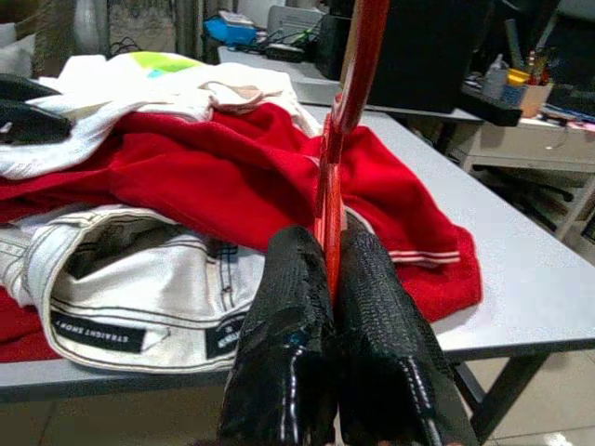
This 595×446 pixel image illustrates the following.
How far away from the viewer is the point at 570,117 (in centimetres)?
112.0

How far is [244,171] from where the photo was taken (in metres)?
0.26

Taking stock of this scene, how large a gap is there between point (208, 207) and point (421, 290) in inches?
6.74

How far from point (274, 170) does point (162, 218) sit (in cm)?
8.1

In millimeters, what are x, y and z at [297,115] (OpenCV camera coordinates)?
(2, -93, 337)

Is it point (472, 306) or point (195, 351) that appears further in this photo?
point (472, 306)

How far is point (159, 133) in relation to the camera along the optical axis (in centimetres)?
26.2

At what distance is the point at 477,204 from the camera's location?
0.52m

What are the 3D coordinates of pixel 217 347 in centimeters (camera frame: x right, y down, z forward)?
(-4.7, 7.7, 22.9)

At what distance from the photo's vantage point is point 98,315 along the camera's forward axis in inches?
8.27

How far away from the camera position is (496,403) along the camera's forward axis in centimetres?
47.5

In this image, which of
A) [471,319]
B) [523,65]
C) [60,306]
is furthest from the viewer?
[523,65]

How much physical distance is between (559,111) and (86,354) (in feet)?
4.60

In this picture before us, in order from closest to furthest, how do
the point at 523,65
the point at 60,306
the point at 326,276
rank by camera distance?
the point at 326,276 → the point at 60,306 → the point at 523,65

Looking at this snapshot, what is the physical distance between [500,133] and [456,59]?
0.900 feet

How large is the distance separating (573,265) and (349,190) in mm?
295

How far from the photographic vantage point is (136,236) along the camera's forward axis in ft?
0.84

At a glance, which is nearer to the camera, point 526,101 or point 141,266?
point 141,266

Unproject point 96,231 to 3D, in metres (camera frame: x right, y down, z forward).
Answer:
(-0.119, 0.007, 0.227)

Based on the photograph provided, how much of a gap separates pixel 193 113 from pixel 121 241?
0.325 feet

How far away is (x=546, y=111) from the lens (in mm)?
1135

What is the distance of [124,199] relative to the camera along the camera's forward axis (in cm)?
25.1

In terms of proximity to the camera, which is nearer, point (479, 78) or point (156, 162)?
point (156, 162)
